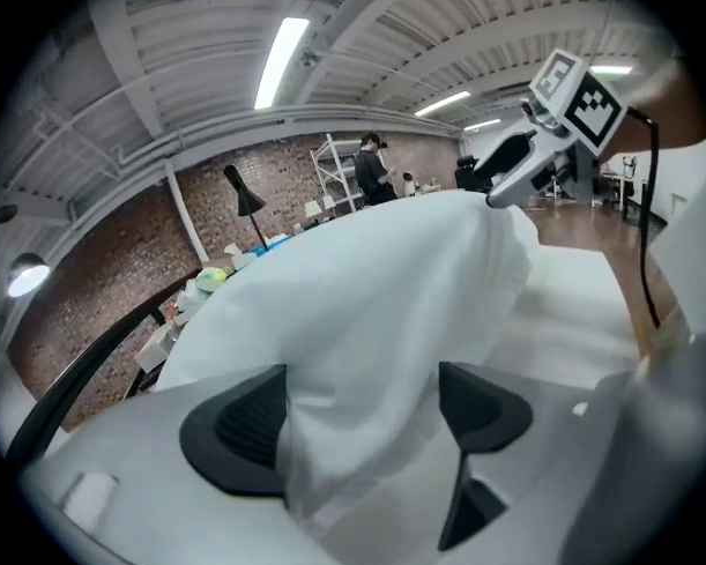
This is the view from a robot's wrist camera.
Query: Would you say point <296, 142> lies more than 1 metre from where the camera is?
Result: Yes.
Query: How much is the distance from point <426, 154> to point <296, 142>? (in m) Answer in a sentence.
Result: The distance from point <426, 154> to point <296, 142> is 3.75 metres.
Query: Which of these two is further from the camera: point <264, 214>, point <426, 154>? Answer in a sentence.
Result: Between point <264, 214> and point <426, 154>, the object deeper in the scene is point <426, 154>.
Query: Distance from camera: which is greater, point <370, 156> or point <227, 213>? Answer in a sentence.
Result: As for point <370, 156> and point <227, 213>, the farther away is point <227, 213>.
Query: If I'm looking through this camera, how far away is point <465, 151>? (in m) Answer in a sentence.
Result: Relative to the camera, point <465, 151> sits at a depth of 4.56 metres.
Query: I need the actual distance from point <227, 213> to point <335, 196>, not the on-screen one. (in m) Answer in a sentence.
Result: The direct distance between point <227, 213> and point <335, 196> works out to 1.78 metres.
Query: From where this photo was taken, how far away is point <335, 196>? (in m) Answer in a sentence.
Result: Seen from the camera, point <335, 196> lies at a depth of 2.92 metres.
